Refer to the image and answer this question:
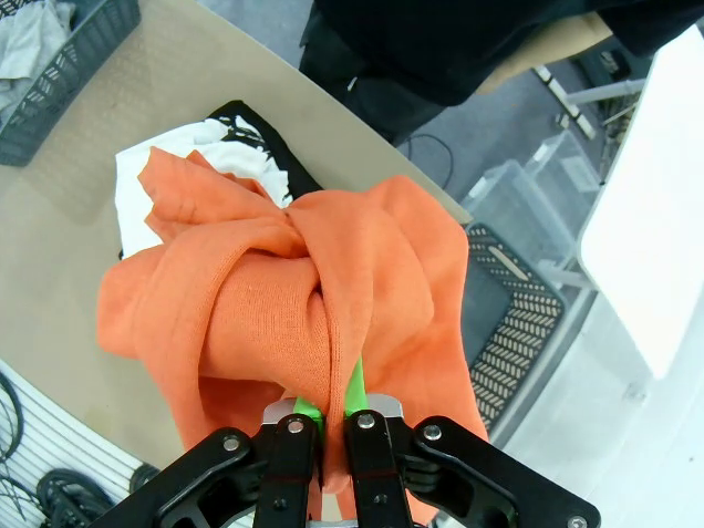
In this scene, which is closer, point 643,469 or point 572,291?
point 643,469

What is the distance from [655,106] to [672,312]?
54.3cm

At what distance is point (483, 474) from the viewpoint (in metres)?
0.082

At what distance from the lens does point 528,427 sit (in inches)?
67.15

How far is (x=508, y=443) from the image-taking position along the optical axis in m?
1.742

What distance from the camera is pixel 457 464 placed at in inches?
3.42

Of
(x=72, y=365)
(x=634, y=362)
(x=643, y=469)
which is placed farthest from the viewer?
(x=634, y=362)

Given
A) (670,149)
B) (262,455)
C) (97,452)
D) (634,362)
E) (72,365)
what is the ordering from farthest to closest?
1. (634,362)
2. (670,149)
3. (97,452)
4. (72,365)
5. (262,455)

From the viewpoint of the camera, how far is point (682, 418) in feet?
3.485

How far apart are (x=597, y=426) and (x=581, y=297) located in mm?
696

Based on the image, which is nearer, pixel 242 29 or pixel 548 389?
pixel 242 29

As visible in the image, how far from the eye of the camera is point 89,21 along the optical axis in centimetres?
33.2

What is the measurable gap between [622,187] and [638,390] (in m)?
1.088

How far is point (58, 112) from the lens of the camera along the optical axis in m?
0.415

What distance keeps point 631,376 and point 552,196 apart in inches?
34.71

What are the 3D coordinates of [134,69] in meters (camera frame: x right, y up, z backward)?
(-0.298, 0.269, -0.455)

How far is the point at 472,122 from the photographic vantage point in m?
1.591

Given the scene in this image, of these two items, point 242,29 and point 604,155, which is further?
point 604,155

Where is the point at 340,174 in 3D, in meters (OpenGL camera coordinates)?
(-0.016, 0.124, -0.551)

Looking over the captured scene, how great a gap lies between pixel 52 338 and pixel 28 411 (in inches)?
11.46

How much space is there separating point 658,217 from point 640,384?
0.940m

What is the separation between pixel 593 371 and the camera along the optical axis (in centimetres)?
157.8

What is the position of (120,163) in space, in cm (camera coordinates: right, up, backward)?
(-27.2, 12.0, -41.2)
